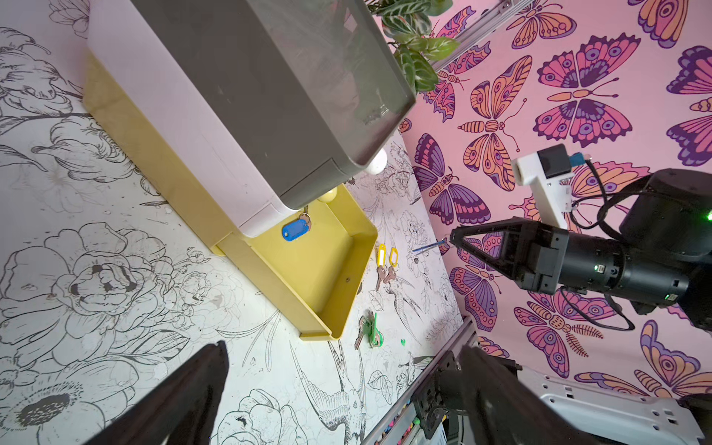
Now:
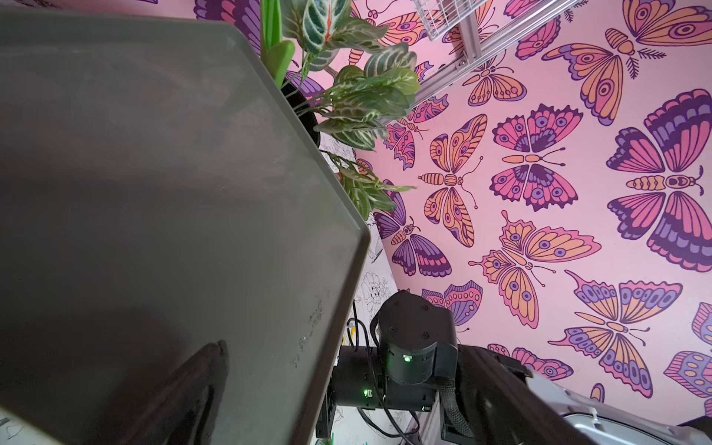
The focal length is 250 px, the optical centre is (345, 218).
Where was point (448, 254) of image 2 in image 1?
[487, 200]
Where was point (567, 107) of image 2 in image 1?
[623, 35]
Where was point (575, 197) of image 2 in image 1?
[629, 128]
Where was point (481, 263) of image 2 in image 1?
[522, 205]
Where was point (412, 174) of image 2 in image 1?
[451, 125]
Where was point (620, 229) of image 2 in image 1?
[681, 156]
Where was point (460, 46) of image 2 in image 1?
out of view
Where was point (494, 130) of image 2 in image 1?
[539, 70]
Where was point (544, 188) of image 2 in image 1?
[594, 123]
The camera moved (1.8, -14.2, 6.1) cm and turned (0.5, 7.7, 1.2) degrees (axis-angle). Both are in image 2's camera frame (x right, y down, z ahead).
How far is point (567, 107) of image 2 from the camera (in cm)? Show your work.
In image 1: (623, 35)
Lens distortion: small, but non-square pixels can throw off triangulation
Estimated depth: about 54.4 cm
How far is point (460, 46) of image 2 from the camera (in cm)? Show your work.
In image 1: out of view, so can't triangulate
Estimated depth: about 58.8 cm
